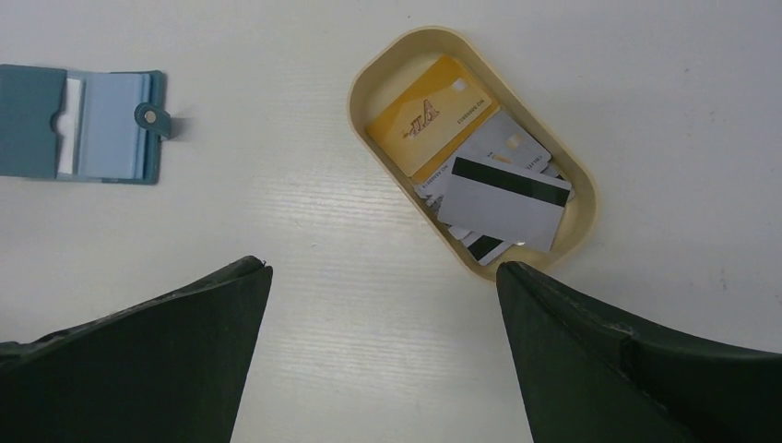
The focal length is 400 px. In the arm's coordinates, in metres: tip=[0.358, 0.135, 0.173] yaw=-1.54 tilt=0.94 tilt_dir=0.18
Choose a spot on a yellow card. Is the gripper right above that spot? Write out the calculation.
Yellow card: pixel (419, 129)
Going straight down, the gripper lands at: (423, 254)
Offset right in the image ~ -0.002 m
Offset up in the image ~ 0.095 m
Image right, in the arm's axes = (cos(yaw), sin(yaw)) = (cos(-1.54), sin(-1.54)) = (0.031, -1.000)
Image up, in the arm's axes = (-sin(yaw), cos(yaw)) = (1.000, 0.031)
Move = offset right * image right + offset up * image up = -0.002 * (0.031, -1.000) + 0.095 * (1.000, 0.031) = (0.095, 0.005) m
Goal = tip + move = (0.358, 0.135) + (0.095, 0.005) = (0.453, 0.140) m
Length of the move = sqrt(0.095**2 + 0.005**2) = 0.095 m
Lined up (within 0.02 m)? 0.095 >= 0.02, so no
